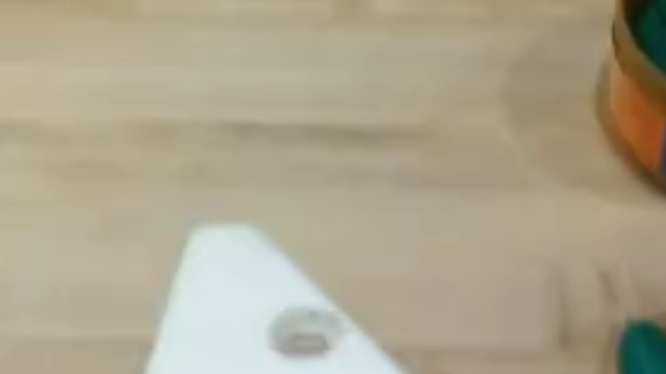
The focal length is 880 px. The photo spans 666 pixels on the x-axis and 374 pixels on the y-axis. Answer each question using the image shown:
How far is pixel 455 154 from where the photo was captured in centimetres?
50.9

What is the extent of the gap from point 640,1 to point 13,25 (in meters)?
0.403

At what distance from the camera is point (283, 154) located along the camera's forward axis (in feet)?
1.711

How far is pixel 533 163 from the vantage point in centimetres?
50.0

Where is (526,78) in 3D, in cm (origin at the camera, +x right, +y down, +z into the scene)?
(11.9, -6.6, 53.4)

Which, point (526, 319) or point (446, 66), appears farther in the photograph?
point (446, 66)

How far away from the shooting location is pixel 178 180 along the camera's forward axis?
0.518m

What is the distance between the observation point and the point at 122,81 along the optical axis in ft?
1.851

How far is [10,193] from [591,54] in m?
0.355

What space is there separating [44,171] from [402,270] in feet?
0.716

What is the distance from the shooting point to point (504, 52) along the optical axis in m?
0.546

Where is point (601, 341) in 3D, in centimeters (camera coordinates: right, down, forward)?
(13.4, 7.7, 44.1)

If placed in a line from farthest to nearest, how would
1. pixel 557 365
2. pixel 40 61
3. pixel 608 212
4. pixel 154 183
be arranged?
pixel 40 61, pixel 154 183, pixel 608 212, pixel 557 365

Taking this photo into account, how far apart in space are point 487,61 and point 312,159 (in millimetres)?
127

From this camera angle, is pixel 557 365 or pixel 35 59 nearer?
pixel 557 365

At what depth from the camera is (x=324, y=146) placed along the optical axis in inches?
20.54

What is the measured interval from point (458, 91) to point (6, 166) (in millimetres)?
270

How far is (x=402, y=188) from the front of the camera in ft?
1.643

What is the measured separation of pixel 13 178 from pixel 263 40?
0.170 metres

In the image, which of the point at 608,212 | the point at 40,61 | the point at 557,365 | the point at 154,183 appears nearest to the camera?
the point at 557,365

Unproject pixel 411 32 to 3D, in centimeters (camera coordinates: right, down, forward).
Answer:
(5.1, -10.0, 56.2)

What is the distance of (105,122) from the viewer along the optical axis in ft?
1.795

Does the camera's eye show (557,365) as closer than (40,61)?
Yes
